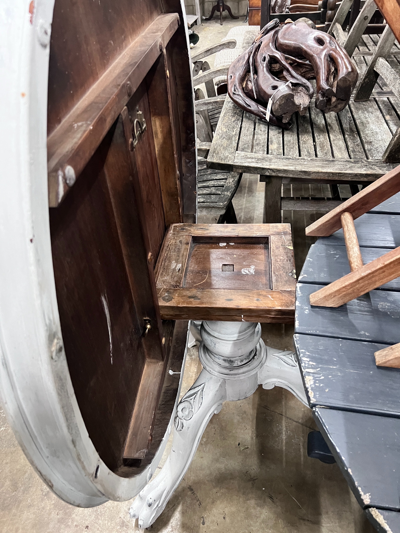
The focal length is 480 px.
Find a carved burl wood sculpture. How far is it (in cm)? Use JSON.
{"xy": [290, 73], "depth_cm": 174.4}
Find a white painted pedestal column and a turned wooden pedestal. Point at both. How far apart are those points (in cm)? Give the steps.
White painted pedestal column: pixel (206, 398), depth ≈ 126.7 cm
Turned wooden pedestal: pixel (226, 347), depth ≈ 122.1 cm
Difference in the image plane ≈ 14.9 cm
Depth difference = 126.7 − 122.1 = 4.6 cm
Distance = √(difference in the image plane² + depth difference²) = √(14.9² + 4.6²) = 15.6 cm
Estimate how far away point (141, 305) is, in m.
0.97
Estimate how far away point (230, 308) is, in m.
1.03
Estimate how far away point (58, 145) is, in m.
0.66
